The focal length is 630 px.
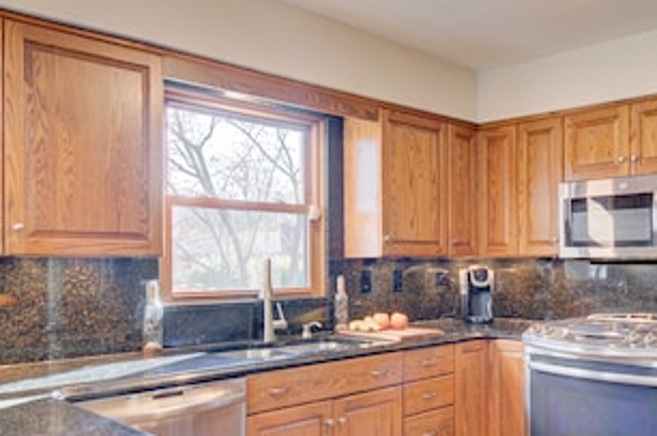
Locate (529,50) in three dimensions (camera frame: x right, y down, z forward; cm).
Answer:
(114, -94, 350)

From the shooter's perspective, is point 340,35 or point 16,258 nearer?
point 16,258

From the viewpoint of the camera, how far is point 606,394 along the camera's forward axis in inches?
106

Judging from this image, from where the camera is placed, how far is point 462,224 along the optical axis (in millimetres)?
3791

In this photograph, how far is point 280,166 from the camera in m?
3.40

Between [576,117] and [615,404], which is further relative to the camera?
[576,117]

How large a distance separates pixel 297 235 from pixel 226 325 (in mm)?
654

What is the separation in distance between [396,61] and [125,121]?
5.05 feet

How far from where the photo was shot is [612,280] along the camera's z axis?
3.43 m

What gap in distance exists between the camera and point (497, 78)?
385cm

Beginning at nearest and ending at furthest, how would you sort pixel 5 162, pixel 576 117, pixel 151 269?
pixel 5 162, pixel 151 269, pixel 576 117

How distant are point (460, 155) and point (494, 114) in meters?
0.33

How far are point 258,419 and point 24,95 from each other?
1.41m

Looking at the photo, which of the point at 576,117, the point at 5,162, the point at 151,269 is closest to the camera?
the point at 5,162

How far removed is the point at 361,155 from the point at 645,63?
1.55 m

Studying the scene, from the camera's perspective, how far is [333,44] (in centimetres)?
324

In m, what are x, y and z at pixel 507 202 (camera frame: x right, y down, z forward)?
(1.10, -0.09, 3.71)

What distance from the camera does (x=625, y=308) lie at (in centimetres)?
334

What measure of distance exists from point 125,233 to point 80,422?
1.07 metres

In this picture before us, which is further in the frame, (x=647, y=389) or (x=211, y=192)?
(x=211, y=192)

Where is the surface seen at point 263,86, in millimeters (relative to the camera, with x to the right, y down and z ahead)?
(-273, -585, 3027)

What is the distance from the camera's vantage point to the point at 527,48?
11.4ft

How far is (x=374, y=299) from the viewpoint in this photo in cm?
366
